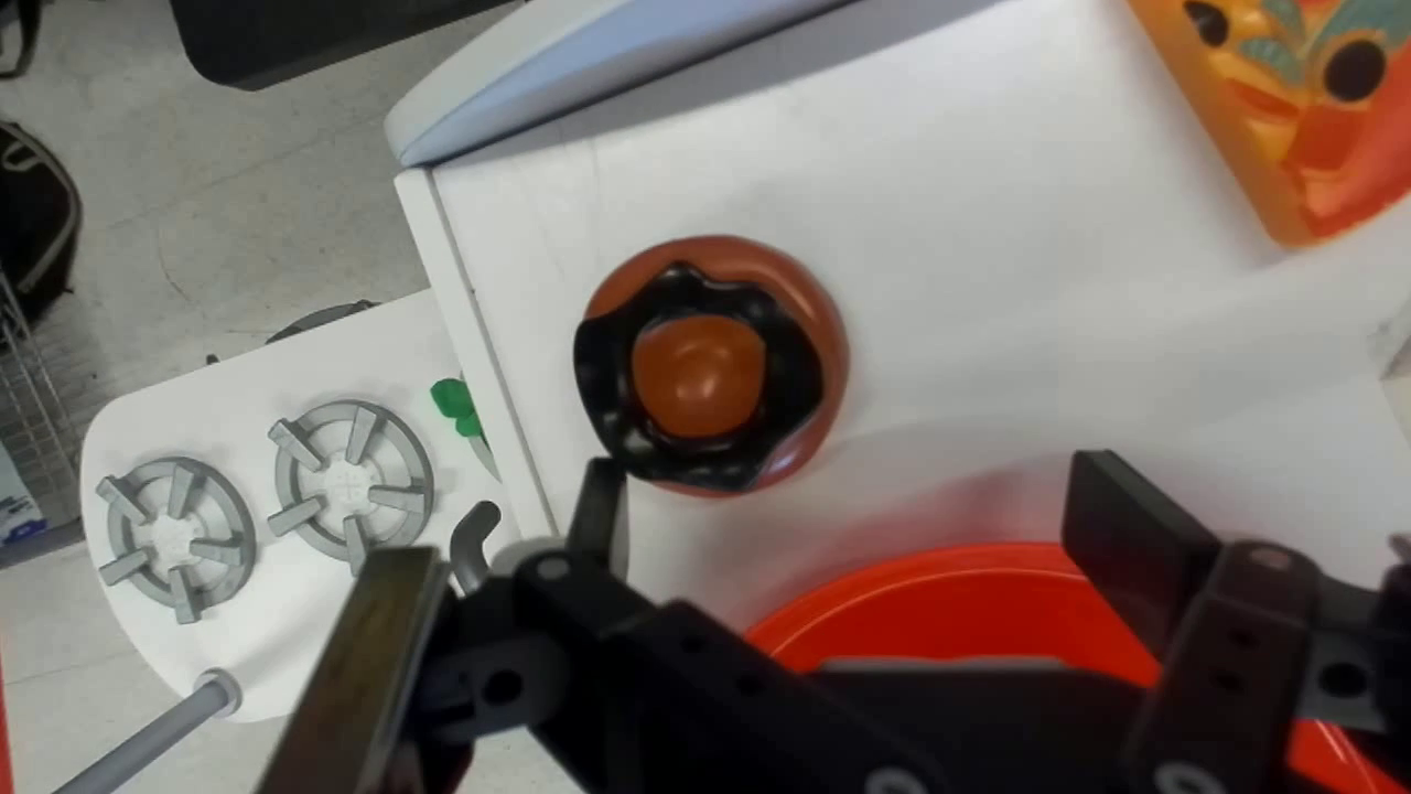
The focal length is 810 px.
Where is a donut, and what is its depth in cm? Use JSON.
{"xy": [712, 364], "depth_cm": 16.7}
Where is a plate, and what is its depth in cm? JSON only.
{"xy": [948, 619], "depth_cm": 19.3}
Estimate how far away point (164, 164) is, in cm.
111.9
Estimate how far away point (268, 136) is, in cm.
108.5
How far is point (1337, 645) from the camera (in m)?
0.111
